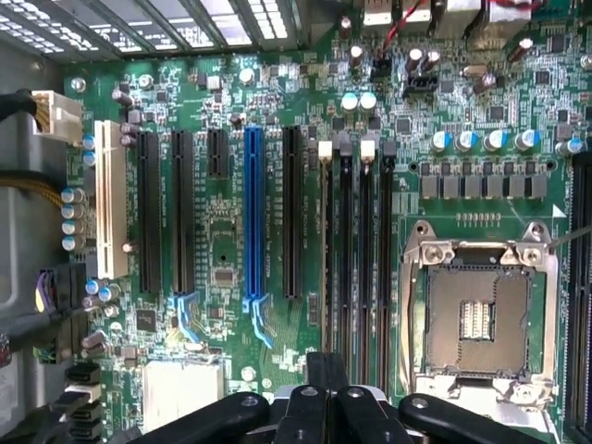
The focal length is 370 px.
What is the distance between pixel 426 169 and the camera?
0.19 m

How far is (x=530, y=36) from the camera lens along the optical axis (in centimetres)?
17.9

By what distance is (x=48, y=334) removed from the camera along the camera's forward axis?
162 mm

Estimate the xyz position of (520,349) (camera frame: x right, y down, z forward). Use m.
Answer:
(0.116, 0.063, 0.185)

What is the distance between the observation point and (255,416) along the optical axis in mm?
95

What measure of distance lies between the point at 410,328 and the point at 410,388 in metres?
0.03

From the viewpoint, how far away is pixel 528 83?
18.0 centimetres

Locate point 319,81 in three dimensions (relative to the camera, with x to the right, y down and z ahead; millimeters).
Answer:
(13, -77, 194)

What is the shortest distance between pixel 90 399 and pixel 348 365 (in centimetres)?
15.2

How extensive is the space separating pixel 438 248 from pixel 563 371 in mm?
90

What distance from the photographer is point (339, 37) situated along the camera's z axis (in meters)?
0.19

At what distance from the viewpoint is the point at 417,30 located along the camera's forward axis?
0.597 feet

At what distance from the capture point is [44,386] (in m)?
0.21

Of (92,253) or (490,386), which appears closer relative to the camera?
(490,386)

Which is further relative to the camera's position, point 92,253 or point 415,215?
point 92,253

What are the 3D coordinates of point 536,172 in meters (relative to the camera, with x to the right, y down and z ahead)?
(0.122, -0.027, 0.182)

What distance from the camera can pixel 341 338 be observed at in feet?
0.64

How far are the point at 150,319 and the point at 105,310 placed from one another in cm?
2.7

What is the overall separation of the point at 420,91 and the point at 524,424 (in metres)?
0.17

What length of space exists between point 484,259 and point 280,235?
10.7 cm
